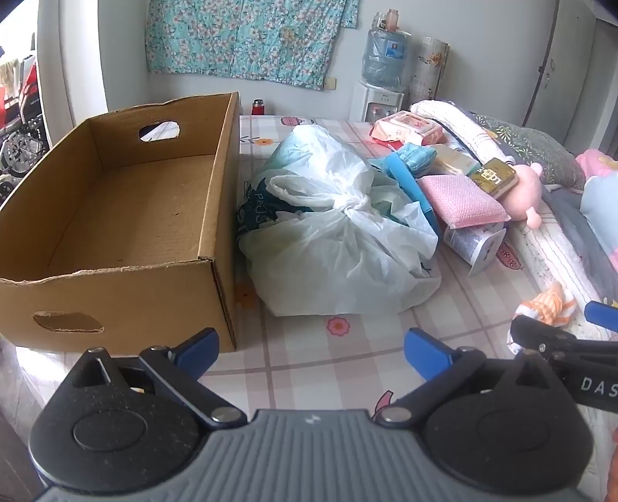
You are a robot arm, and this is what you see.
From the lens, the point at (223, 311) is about 0.19 meters away.
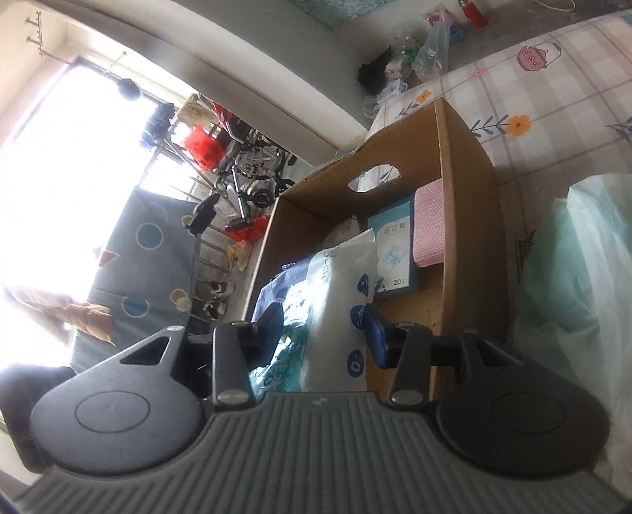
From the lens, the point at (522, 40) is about 0.86 meters away.
